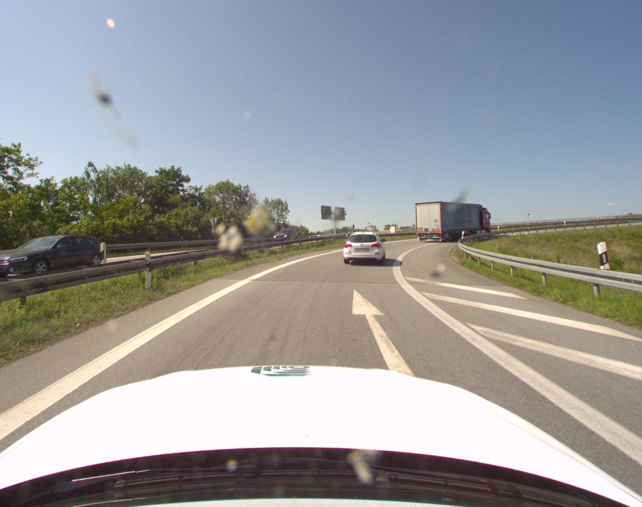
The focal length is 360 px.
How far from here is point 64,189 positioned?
24.8 meters

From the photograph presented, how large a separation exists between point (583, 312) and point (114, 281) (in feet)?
34.4

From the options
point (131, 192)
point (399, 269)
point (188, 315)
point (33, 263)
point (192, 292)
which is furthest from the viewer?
point (131, 192)

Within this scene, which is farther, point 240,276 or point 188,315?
point 240,276

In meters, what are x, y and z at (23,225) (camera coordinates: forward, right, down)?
(18.19, -16.87, -1.52)

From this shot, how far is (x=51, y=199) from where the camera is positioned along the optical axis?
27553mm

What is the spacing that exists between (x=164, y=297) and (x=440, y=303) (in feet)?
20.1

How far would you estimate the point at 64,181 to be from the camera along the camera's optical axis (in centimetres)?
2455

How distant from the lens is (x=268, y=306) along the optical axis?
24.2ft

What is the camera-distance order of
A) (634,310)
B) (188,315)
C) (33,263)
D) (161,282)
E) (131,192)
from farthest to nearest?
1. (131,192)
2. (33,263)
3. (161,282)
4. (634,310)
5. (188,315)

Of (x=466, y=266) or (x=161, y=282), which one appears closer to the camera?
(x=161, y=282)

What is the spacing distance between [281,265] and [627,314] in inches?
441

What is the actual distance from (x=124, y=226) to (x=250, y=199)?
27707 mm

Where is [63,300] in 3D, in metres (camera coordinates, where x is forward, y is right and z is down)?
(6.96, -5.42, 0.98)

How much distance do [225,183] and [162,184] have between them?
11999 mm

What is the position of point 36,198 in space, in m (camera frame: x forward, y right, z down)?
(24.07, -21.36, -3.99)

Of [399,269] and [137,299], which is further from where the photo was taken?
[399,269]

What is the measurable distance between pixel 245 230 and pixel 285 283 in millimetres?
33931

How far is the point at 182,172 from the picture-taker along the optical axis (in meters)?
42.8

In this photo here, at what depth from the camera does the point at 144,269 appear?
31.1 ft

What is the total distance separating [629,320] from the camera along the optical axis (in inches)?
266

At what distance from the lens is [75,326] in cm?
521

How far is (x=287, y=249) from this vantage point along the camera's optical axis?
24.8 m
